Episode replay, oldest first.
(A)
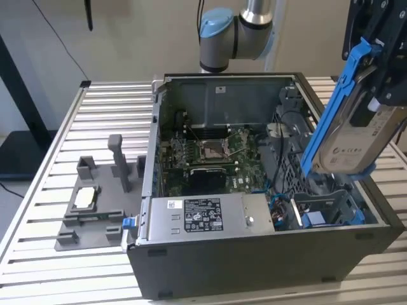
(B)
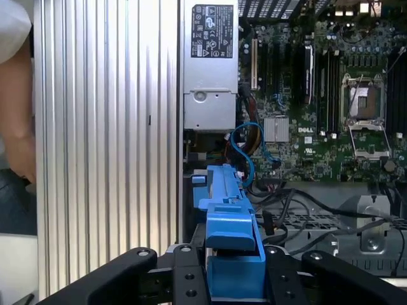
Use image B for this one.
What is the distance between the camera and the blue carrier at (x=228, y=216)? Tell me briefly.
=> Its depth is about 111 mm.
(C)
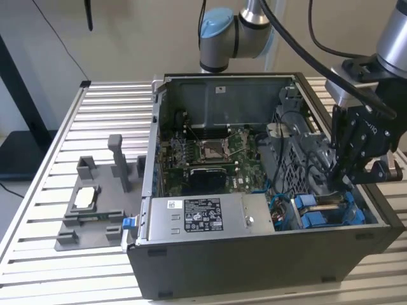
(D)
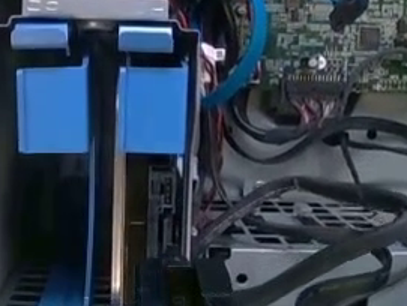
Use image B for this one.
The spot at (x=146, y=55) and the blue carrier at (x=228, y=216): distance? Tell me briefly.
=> Just about 437 mm.
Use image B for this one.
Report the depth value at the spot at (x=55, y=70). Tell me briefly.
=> Approximately 475 mm.
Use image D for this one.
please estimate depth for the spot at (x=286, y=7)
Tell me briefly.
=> Roughly 314 mm.
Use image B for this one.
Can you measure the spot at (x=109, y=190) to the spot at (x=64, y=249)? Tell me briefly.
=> Just about 149 mm.
